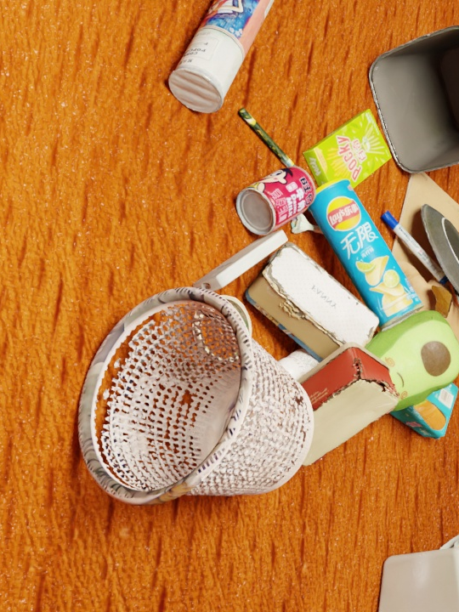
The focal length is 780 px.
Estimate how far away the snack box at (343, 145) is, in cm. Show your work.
Edge pixels: (315, 179), (381, 133)
Real size across the view ~ 12.3 cm
Size in the image = sqrt((381 - 315)**2 + (179 - 133)**2) = 80 px
Distance from the camera = focal length * real size / size in the image = 780 * 12.3 / 80 = 119.9 cm
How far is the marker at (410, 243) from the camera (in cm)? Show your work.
Edge pixels: (382, 213), (446, 282)
Real size across the view ~ 14.8 cm
Size in the image = sqrt((446 - 382)**2 + (282 - 213)**2) = 94 px
Distance from the camera = focal length * real size / size in the image = 780 * 14.8 / 94 = 122.8 cm
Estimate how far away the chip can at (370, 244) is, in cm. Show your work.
Edge pixels: (323, 186), (403, 317)
Real size across the view ~ 21.2 cm
Size in the image = sqrt((403 - 323)**2 + (317 - 186)**2) = 153 px
Distance from the camera = focal length * real size / size in the image = 780 * 21.2 / 153 = 108.1 cm
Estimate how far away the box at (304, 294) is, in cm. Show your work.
Edge pixels: (268, 260), (366, 344)
Real size across the view ~ 16.9 cm
Size in the image = sqrt((366 - 268)**2 + (344 - 260)**2) = 129 px
Distance from the camera = focal length * real size / size in the image = 780 * 16.9 / 129 = 102.2 cm
